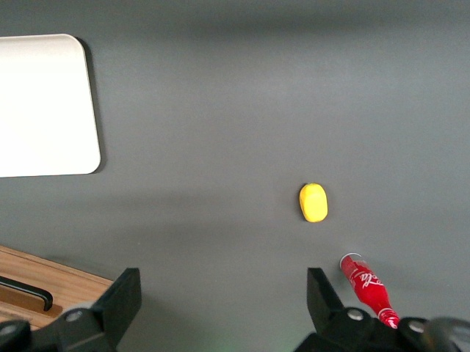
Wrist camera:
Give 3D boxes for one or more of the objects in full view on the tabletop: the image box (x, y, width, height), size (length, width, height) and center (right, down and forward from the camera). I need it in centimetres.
- yellow oval object: [300, 183, 28, 39], [7.2, 4.8, 4.5], [15.4, 5.1, 56.4] cm

